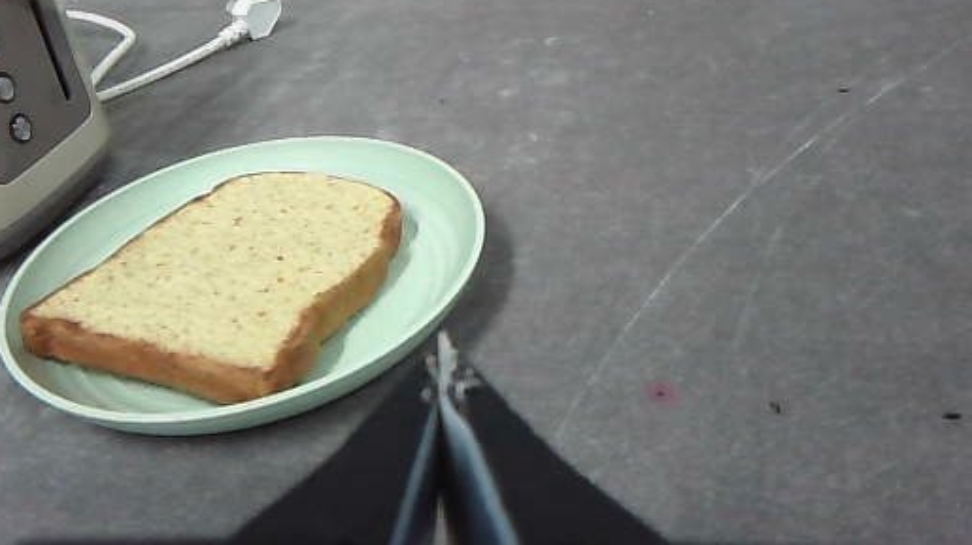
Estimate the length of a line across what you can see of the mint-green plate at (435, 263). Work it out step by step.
Physical size: about 19.0 cm
Edge pixels: (5, 362), (482, 211)
Apparent size = sqrt((482 - 5)^2 + (362 - 211)^2) = 500 px
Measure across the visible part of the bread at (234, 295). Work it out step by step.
Physical size: about 13.6 cm
Edge pixels: (121, 372), (388, 193)
Apparent size = sqrt((388 - 121)^2 + (372 - 193)^2) = 321 px
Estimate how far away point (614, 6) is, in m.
0.618
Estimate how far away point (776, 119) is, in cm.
44.3
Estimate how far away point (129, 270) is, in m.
0.350
